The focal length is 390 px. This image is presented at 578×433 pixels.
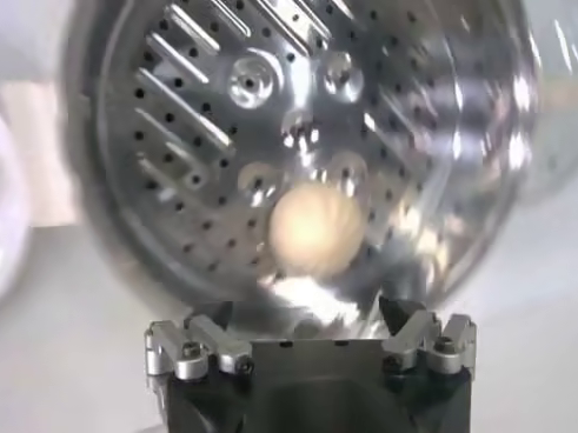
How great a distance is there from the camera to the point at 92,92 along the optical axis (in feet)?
0.745

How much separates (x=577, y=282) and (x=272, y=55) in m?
0.641

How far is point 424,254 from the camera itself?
0.300 metres

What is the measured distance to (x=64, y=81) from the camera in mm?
201

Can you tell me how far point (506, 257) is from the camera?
573 mm

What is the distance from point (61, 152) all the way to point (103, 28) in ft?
0.237

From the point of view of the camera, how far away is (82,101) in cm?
21.6

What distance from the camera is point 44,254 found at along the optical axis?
1.333 feet

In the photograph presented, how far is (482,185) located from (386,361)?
0.197 metres

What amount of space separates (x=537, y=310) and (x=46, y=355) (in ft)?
2.290

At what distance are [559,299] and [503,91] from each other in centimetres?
51.2

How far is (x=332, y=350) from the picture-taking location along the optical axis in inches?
6.15

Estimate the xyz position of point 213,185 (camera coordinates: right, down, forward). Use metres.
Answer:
(-0.056, -0.023, 0.289)

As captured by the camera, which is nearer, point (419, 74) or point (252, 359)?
point (252, 359)

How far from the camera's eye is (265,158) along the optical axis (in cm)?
29.6

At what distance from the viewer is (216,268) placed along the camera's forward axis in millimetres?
294

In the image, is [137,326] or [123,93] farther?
[137,326]

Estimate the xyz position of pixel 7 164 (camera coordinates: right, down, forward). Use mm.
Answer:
(-260, -48, 362)

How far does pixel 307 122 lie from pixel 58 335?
361 mm

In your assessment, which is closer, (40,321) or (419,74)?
(419,74)

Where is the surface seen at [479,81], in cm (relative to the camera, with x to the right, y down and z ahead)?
(14.1, -10.0, 28.4)

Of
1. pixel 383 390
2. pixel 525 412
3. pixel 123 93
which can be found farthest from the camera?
pixel 525 412

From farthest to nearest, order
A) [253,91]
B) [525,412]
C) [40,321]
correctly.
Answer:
[525,412], [40,321], [253,91]
